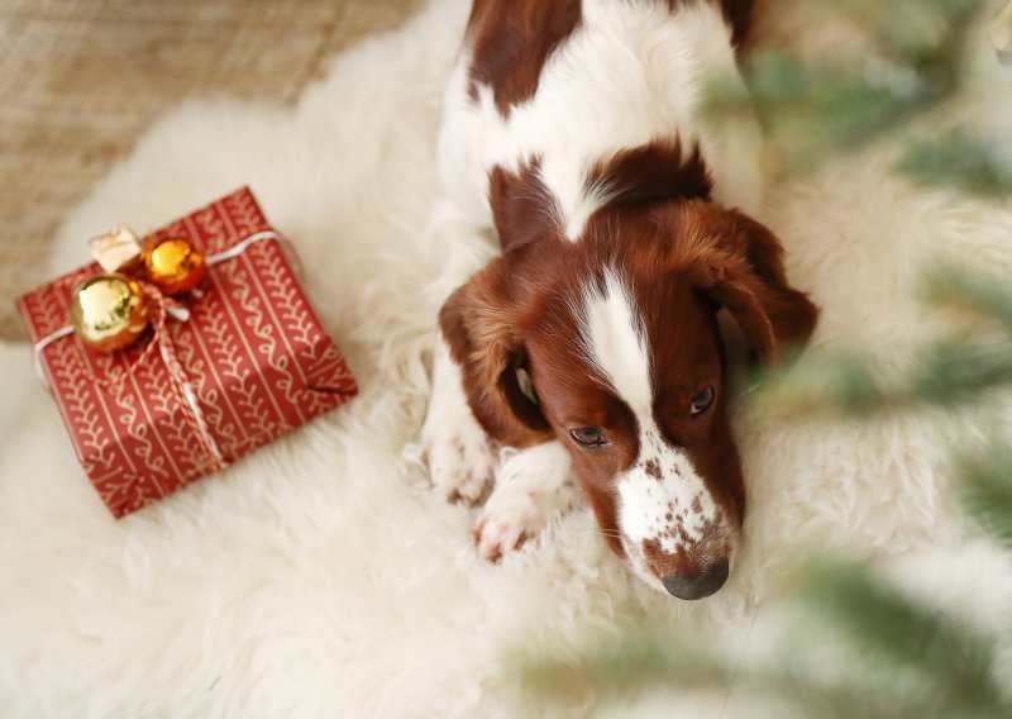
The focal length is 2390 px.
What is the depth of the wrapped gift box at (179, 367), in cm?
124.4
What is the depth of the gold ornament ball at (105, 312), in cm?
122.0
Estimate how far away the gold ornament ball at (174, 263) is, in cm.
124.1
